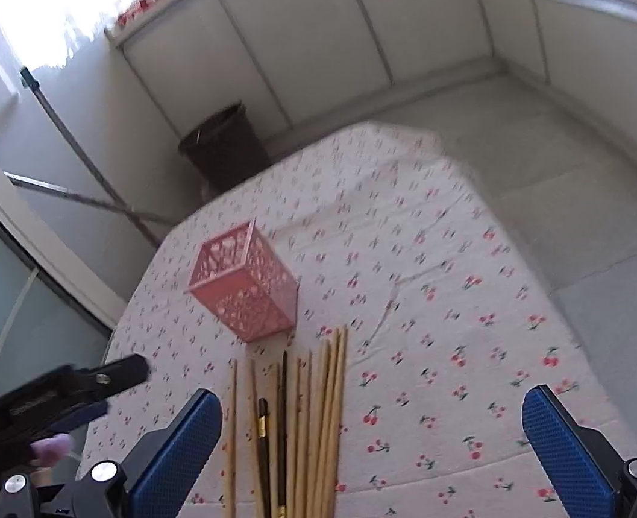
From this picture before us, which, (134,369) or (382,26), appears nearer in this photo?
(134,369)

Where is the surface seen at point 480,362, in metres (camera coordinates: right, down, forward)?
(0.127, 0.081, 0.266)

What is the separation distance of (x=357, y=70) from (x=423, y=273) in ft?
3.524

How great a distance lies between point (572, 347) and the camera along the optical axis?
0.756 feet

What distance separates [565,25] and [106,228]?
1216 millimetres

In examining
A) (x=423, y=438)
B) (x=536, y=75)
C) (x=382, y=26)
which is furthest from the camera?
(x=382, y=26)

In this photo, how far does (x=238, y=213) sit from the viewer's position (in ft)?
2.046

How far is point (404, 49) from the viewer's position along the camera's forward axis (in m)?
1.127

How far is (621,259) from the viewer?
1.630 ft

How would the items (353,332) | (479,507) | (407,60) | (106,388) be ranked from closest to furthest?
(479,507)
(106,388)
(353,332)
(407,60)

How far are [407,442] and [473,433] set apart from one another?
0.051 metres

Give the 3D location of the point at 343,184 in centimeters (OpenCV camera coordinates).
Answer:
(3.4, -10.6, 52.2)

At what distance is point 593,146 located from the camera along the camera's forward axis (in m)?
0.705

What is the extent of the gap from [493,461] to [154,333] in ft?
1.590

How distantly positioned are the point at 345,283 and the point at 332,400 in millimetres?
135

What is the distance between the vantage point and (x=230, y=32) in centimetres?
106.9

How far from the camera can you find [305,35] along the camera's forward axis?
1093 millimetres

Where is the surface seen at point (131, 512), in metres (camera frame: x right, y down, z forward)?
(-0.043, 0.053, 0.059)

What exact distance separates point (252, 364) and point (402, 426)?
18.1 cm

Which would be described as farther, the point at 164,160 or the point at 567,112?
the point at 164,160

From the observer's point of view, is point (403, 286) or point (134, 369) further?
point (403, 286)

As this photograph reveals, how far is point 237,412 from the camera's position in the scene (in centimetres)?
34.8

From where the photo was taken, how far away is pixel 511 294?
0.952 feet
